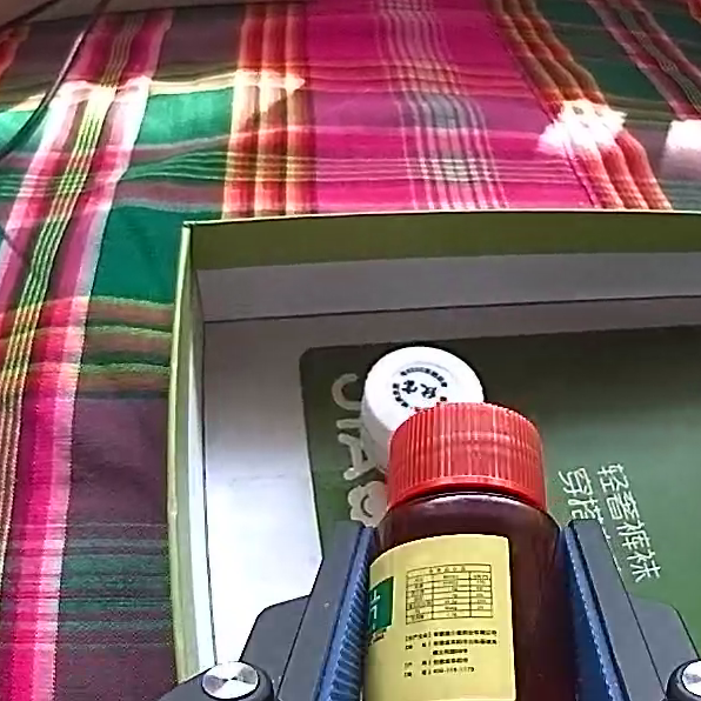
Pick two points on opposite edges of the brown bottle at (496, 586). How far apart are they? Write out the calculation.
Physical span ≈ 2.8 cm
Endpoints: (371, 586), (565, 586)
Apparent span = 565 - 371 = 194 px
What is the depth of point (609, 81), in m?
0.321
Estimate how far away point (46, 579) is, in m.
0.137
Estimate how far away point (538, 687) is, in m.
0.090
